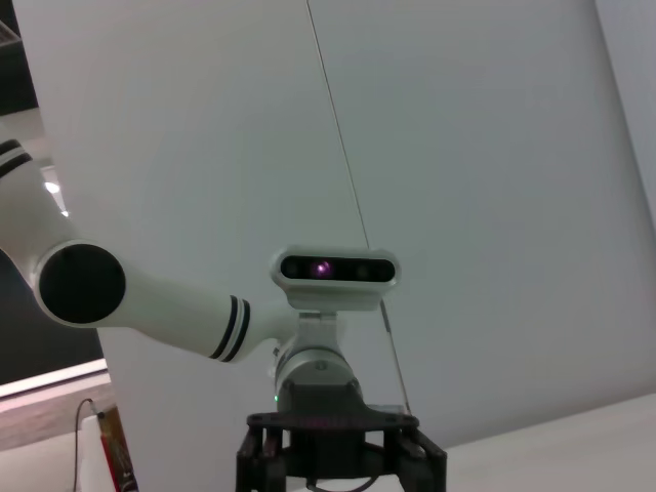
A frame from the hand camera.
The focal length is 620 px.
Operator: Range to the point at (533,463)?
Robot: 0.675 m
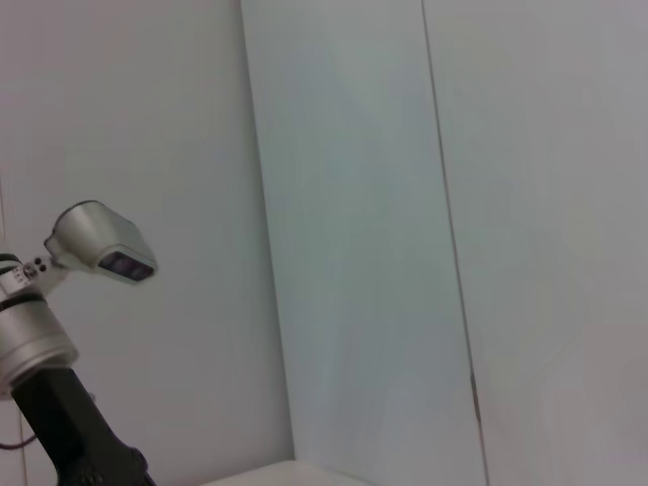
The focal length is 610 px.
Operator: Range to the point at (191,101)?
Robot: 0.896 m
